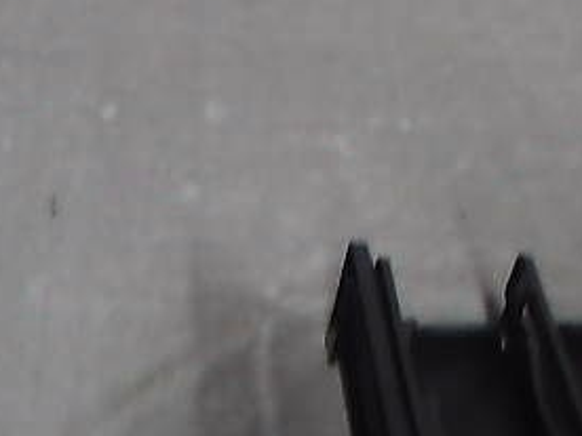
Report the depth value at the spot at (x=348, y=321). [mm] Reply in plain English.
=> Somewhere near 441 millimetres.
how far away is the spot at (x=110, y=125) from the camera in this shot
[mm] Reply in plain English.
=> Depth: 584 millimetres.
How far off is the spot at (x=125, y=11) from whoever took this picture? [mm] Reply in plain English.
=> It's 664 millimetres away.
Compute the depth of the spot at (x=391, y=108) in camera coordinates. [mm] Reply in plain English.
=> Its depth is about 622 millimetres.
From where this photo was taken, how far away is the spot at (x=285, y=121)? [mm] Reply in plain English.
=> Approximately 603 millimetres.
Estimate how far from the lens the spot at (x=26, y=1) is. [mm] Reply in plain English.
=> Estimated at 661 millimetres.
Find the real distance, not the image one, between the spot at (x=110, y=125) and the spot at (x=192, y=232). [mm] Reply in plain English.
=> Estimated: 101 millimetres.
